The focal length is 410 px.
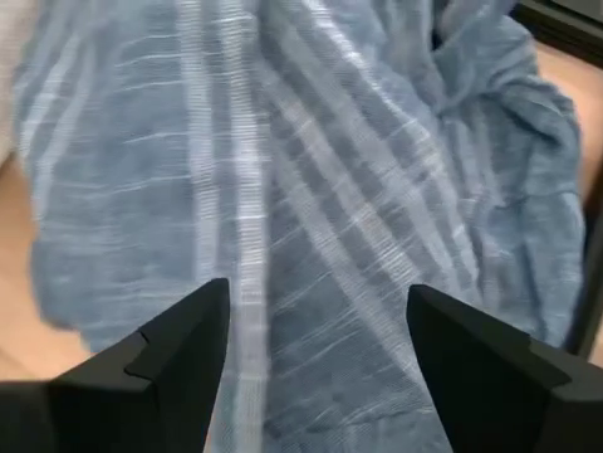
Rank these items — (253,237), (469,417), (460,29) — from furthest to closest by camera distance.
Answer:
(460,29) > (253,237) > (469,417)

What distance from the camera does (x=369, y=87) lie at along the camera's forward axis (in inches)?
5.16

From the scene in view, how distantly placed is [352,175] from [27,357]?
0.690 feet

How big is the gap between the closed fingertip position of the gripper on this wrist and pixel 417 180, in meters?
0.05

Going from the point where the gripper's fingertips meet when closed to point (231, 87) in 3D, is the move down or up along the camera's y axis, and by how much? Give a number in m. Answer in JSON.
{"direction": "up", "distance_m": 0.064}

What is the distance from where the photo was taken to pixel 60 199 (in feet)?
0.49

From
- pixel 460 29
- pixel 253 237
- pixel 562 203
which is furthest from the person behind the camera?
pixel 562 203

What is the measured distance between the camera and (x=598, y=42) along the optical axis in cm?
27.2

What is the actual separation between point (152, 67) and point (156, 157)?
0.03 m

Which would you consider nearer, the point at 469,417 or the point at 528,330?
the point at 469,417

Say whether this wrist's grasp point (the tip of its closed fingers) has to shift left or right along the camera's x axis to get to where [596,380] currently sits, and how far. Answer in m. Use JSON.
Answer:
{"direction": "right", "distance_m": 0.038}

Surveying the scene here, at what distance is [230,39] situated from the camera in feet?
0.42

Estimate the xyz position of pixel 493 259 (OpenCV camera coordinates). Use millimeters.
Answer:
(103, 18, 224)

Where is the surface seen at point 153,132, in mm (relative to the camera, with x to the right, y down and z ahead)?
(-49, -31, 133)

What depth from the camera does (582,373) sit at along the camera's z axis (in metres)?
0.06

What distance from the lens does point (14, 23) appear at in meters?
0.22

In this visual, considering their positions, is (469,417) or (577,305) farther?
(577,305)

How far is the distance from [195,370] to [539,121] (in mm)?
231

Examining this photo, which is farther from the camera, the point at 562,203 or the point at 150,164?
the point at 562,203

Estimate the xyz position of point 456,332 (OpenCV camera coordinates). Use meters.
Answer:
(0.031, 0.021, 0.083)

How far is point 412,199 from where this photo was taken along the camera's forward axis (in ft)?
0.43

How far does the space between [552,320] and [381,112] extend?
0.15m

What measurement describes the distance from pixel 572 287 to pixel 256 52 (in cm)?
19.5

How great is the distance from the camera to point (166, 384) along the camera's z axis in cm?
6.1

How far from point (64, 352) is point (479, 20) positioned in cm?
27.0

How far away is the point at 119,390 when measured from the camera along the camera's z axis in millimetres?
47

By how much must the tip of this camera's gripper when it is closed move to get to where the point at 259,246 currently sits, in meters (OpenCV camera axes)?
(-0.018, -0.014, 0.007)
